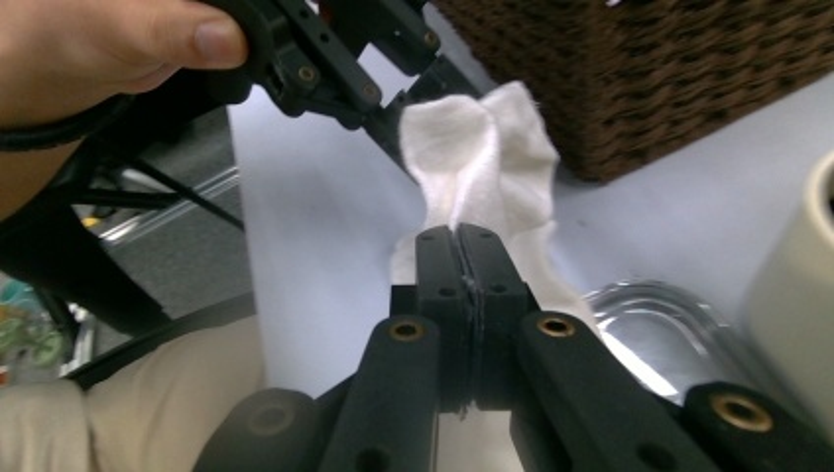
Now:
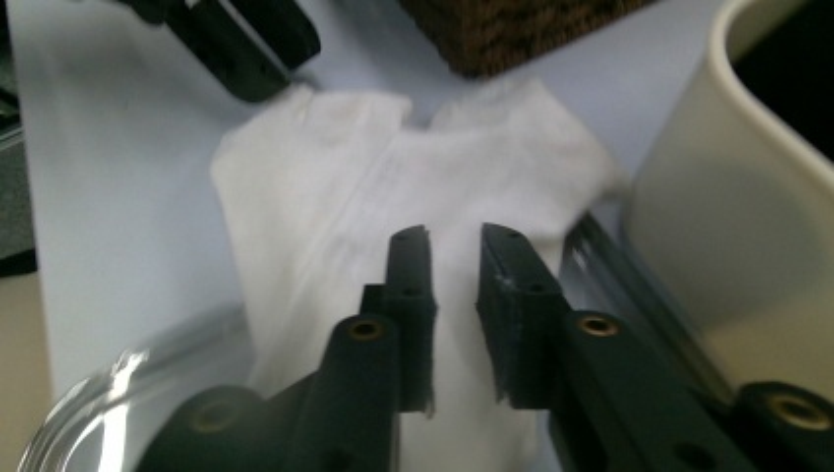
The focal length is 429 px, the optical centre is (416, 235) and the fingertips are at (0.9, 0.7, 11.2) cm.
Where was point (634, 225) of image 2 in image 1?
[754, 319]
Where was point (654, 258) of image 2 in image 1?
[778, 353]
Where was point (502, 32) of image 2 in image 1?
[620, 147]
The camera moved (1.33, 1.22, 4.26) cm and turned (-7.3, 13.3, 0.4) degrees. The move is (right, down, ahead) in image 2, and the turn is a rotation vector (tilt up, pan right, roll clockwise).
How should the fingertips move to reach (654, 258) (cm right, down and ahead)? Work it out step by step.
In image 1: (778, 353)
Lens distortion: small
Corrected for the turn = (778, 353) rotated by (7.3, -13.3, -0.4) degrees = (628, 282)
Parallax in x = 628 - 654 = -26 px
Pixels from centre = 628 - 416 = 212 px
Depth = (focal length * move right - pixels from centre * move ahead) / parallax = (429 * 1.33 - 212 * 4.26) / (-26) = (570.57 - 903.12) / (-26) = -332.55 / (-26) = 12.8 cm
Right of the camera = (x - centre x) * depth / focal length = (654 - 416) * 12.8 / 429 = 7.1 cm
Down from the camera = (y - centre y) * depth / focal length = (258 - 235) * 12.8 / 429 = 0.7 cm
Offset = (right, down, depth) - fingertips = (7.1, 0.7, 12.8) - (0.9, 0.7, 11.2) = (6.2, 0.0, 1.6) cm
If I closed now, would that point be between the fingertips? no
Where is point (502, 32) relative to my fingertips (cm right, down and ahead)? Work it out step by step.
In image 1: (620, 147)
Lens distortion: small
Corrected for the turn = (620, 147) rotated by (7.3, -13.3, -0.4) degrees = (512, 96)
Parallax in y = 96 - 32 = 64 px
Pixels from centre = 96 - 235 = -139 px
Depth = (focal length * move down - pixels from centre * move ahead) / parallax = (429 * 1.22 - (-139) * 4.26) / 64 = (523.38 - (-592.14)) / 64 = 1115.52 / 64 = 17.4 cm
Right of the camera = (x - centre x) * depth / focal length = (502 - 416) * 17.4 / 429 = 3.5 cm
Down from the camera = (y - centre y) * depth / focal length = (32 - 235) * 17.4 / 429 = -8.2 cm
Offset = (right, down, depth) - fingertips = (3.5, -8.2, 17.4) - (0.9, 0.7, 11.2) = (2.6, -8.9, 6.2) cm
If I closed now, would that point be between the fingertips? no
